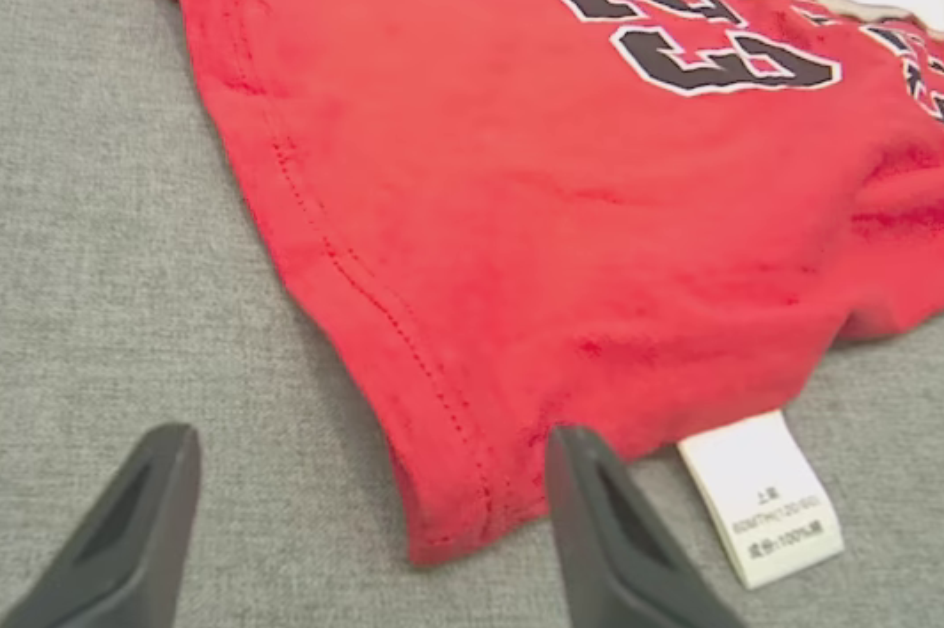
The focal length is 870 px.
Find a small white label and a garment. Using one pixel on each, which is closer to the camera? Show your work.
Small white label: pixel (767, 501), depth ≈ 16.8 cm
Garment: pixel (618, 178), depth ≈ 23.1 cm
Depths: 16.8 < 23.1
Closer: small white label
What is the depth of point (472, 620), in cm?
15.1
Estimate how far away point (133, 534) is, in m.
0.09
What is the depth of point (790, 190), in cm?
22.2
